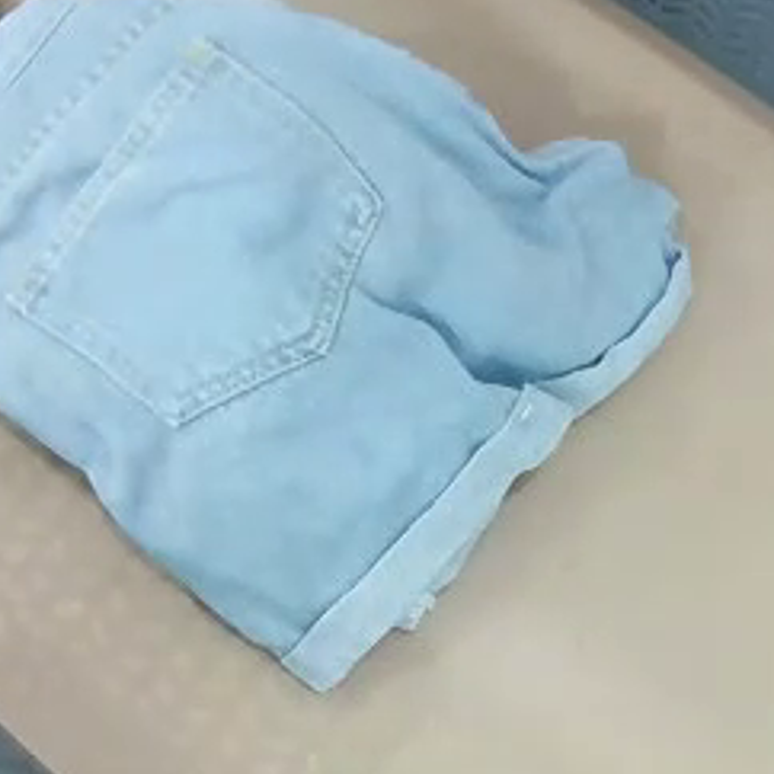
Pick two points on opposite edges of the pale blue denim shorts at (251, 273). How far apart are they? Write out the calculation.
Real span ≈ 20.7 cm
Opposite edges: (82, 468), (428, 69)
Apparent span = √((428 - 82)² + (468 - 69)²) = 528 px
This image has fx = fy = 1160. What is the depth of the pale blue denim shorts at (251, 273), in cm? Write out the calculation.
Distance = focal length × real span / apparent span = 1160 × 20.7 / 528 = 45.5 cm
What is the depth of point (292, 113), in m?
0.425
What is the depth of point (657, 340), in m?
0.472
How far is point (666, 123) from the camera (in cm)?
51.6
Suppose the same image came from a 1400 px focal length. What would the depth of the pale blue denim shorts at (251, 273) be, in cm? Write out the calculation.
Distance = focal length × real span / apparent span = 1400 × 20.7 / 528 = 54.9 cm
